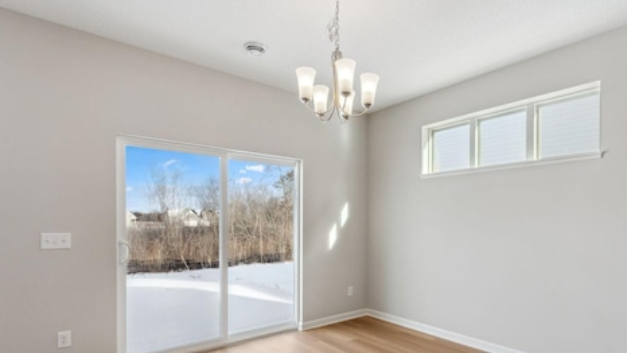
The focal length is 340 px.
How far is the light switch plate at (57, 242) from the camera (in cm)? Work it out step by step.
Opposite edges: (40, 241), (71, 241)
Actual size: about 24.9 cm
Apparent size = 71 - 40 = 31 px
Distance = focal length * actual size / apparent size = 340 * 24.9 / 31 = 273.1 cm
